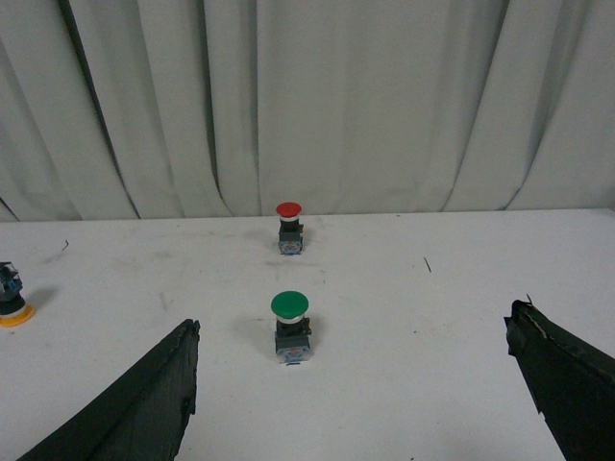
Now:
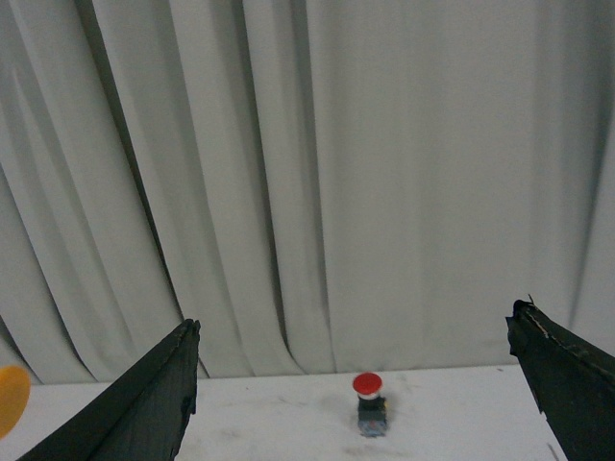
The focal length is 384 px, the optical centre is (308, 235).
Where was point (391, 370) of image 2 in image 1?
[309, 214]
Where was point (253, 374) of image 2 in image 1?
[183, 215]
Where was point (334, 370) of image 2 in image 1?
[260, 212]
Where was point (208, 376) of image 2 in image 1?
[139, 217]
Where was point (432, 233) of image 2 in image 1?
[356, 82]
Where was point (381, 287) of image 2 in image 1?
[307, 132]
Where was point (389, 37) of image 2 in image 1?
out of view
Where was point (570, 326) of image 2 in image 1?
[456, 178]
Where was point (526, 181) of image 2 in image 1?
[440, 39]
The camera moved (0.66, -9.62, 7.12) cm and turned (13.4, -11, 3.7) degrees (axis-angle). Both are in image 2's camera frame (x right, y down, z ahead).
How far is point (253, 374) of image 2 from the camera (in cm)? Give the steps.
Match in image 1: (183, 215)
Lens distortion: small
Corrected for the turn = (183, 215) rotated by (-13.4, 11, -3.7) degrees = (261, 310)
Disparity in y = 310 - 374 = -64 px
Pixels from centre = 310 - 235 = 75 px
Depth = (focal length · move down - pixels from centre · move ahead) / disparity = (384 · (-9.62) - 75 · 7.12) / (-64) = (-3694.08 - 534) / (-64) = -4228.08 / (-64) = 66.1 cm
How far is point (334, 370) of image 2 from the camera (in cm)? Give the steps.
Match in image 1: (260, 212)
Lens distortion: small
Corrected for the turn = (260, 212) rotated by (-13.4, 11, -3.7) degrees = (336, 303)
Disparity in y = 303 - 370 = -67 px
Pixels from centre = 303 - 235 = 68 px
Depth = (focal length · move down - pixels from centre · move ahead) / disparity = (384 · (-9.62) - 68 · 7.12) / (-67) = (-3694.08 - 484.16) / (-67) = -4178.24 / (-67) = 62.4 cm
